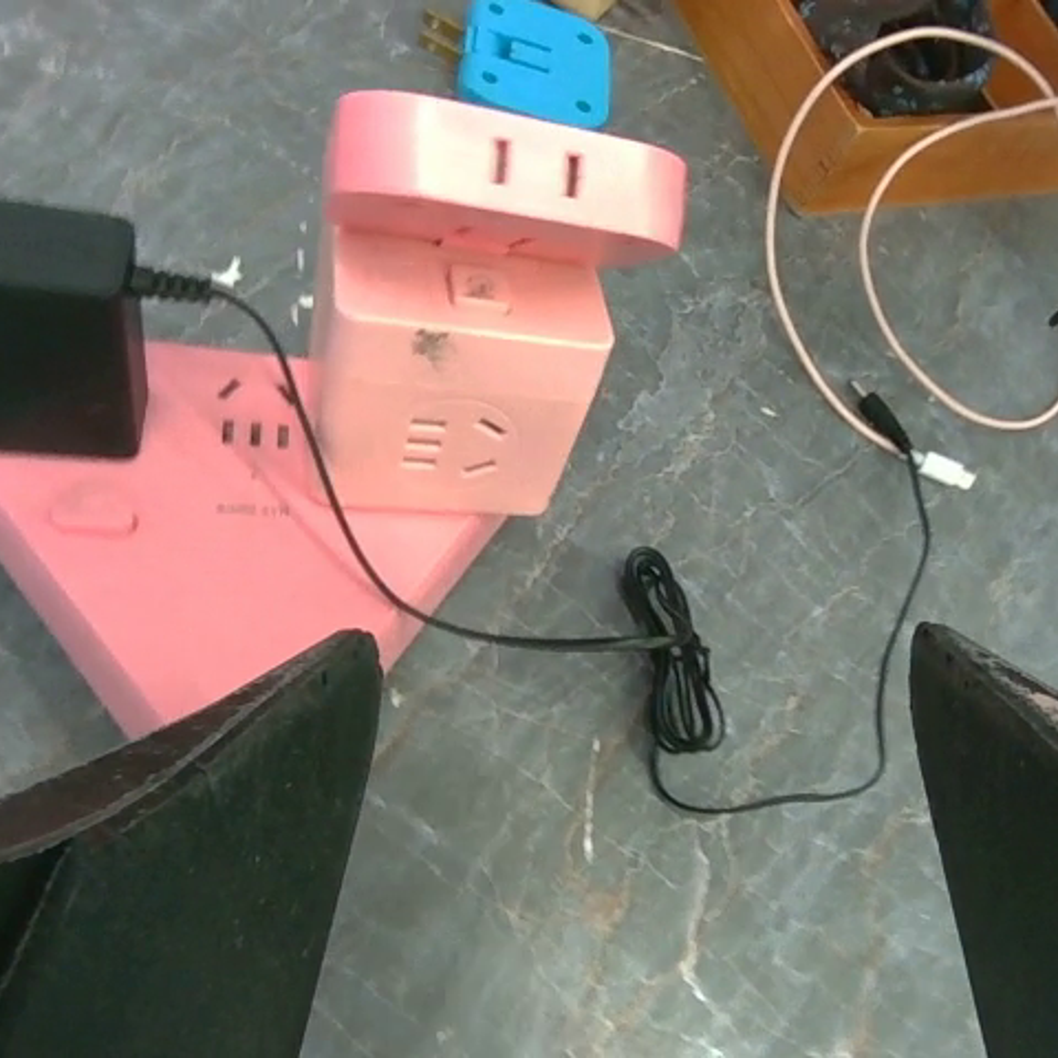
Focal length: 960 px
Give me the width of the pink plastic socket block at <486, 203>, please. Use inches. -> I'd estimate 2.4 in.
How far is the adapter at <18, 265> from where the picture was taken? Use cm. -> The adapter at <18, 265> sits about 17.7 cm away.
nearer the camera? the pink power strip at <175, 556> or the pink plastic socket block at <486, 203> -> Closer: the pink plastic socket block
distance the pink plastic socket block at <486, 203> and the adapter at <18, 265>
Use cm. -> ~9.3 cm
